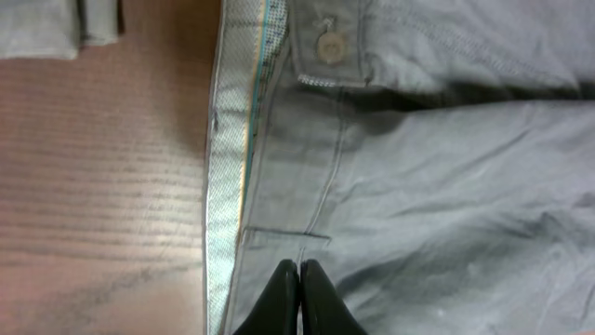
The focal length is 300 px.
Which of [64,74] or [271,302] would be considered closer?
[271,302]

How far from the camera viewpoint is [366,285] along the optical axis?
0.693 ft

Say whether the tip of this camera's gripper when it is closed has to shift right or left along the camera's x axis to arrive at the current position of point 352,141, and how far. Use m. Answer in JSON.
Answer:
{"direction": "right", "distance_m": 0.031}

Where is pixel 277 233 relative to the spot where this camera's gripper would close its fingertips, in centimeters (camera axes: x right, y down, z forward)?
(-1.3, 0.5, 8.7)

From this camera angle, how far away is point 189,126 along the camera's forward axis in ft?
0.513

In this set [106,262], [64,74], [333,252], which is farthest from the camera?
[333,252]

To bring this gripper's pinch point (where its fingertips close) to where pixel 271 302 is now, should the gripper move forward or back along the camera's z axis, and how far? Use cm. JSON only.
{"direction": "back", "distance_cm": 3.0}

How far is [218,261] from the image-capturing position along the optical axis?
180mm

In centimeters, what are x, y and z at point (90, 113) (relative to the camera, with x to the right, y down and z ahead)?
(-10.0, -2.6, 14.3)

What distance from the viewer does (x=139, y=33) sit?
0.139 metres

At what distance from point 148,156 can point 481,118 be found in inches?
7.79

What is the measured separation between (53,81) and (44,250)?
0.087 meters

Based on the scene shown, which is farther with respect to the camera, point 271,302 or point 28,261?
point 28,261

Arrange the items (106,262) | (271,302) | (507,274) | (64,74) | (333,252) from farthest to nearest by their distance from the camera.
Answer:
1. (507,274)
2. (333,252)
3. (106,262)
4. (64,74)
5. (271,302)

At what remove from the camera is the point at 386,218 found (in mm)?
199

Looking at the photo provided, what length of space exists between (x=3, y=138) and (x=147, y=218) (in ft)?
0.235

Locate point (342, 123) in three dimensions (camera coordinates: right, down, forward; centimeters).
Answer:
(2.4, -2.6, 17.3)

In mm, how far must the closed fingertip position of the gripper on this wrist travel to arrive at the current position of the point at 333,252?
106

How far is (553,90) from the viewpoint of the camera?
20.1cm

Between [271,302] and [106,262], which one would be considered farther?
[106,262]

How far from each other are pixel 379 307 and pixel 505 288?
0.117 metres

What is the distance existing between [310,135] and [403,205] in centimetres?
8.0

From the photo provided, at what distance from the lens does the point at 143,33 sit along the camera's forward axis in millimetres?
140

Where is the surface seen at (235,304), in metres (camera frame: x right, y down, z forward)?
(-0.041, 0.085, 0.188)

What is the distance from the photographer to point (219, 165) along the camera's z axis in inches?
6.45

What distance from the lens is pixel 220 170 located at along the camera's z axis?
0.541 feet

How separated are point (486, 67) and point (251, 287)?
199 mm
